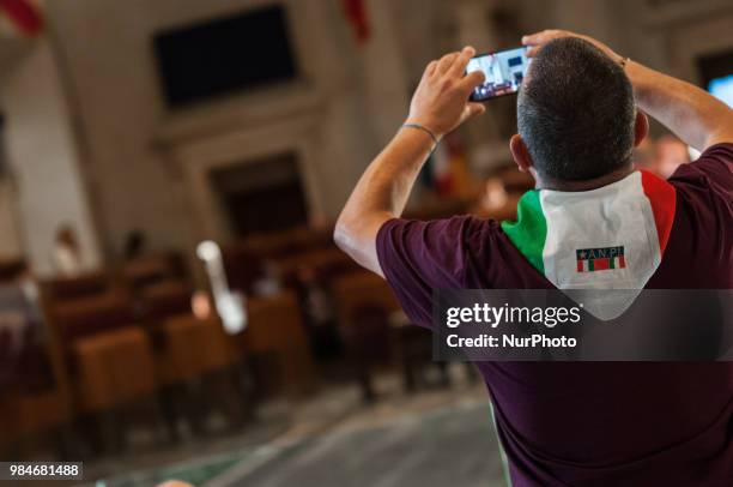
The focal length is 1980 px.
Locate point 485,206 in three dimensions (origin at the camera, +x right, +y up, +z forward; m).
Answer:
(0.63, 0.19, 10.53)

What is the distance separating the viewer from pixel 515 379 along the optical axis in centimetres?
168

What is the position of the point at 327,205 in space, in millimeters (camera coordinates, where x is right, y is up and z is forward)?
(-467, 453, 23812)

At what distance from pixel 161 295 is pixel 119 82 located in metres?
13.0

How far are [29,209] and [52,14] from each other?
2566mm

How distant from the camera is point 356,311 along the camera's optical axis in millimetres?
10289

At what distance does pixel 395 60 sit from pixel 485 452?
61.0ft

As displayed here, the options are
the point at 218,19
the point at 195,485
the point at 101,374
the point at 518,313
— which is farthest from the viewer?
the point at 218,19

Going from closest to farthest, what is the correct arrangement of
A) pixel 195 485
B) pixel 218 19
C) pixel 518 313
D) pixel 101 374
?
pixel 518 313, pixel 195 485, pixel 101 374, pixel 218 19

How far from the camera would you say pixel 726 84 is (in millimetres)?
3465

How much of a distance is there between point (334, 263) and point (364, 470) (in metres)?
8.46

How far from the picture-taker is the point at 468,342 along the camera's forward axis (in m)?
1.71

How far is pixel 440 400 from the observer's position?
869 cm

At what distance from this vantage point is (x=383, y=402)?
948 cm

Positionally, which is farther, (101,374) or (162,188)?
(162,188)

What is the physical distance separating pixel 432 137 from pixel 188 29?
22.0m

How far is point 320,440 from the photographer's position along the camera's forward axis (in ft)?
12.9

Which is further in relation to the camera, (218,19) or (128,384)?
(218,19)

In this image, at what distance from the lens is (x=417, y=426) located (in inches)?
151

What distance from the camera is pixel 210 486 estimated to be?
3271mm

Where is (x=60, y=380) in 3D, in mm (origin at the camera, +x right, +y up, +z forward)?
(-1380, -618, 8945)

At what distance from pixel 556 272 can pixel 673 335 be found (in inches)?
4.7

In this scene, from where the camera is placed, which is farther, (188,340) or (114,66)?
(114,66)
